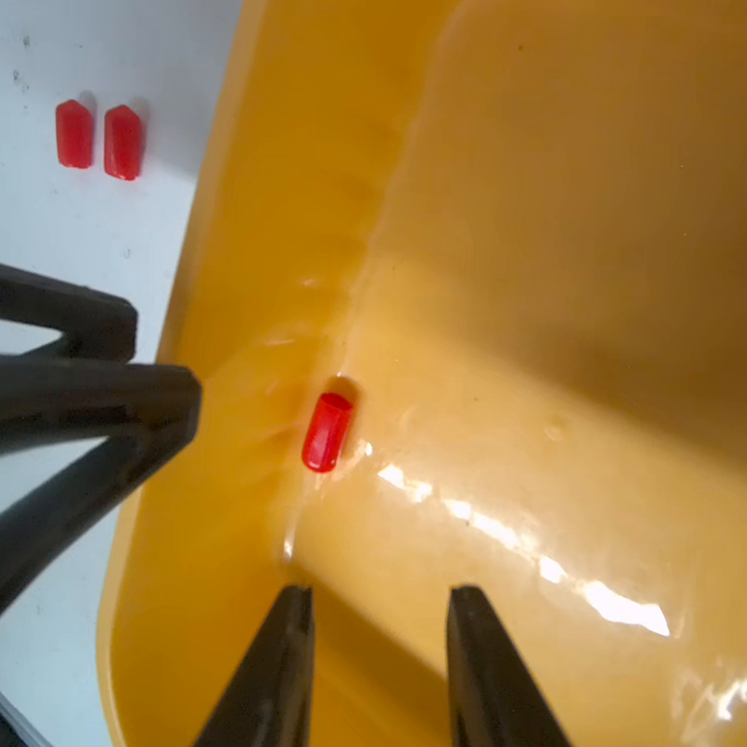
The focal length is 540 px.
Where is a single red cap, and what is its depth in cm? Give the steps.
Location: (328, 432)
Opposite edges: (315, 473), (340, 394)
Apparent span = √((340 − 315)² + (473 − 394)²) = 83 px
Physical span ≈ 2.5 cm
Depth = focal length × physical span / apparent span = 540 × 2.5 / 83 = 16.3 cm
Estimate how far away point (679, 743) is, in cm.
13.8
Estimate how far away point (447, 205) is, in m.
0.15
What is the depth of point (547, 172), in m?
0.14
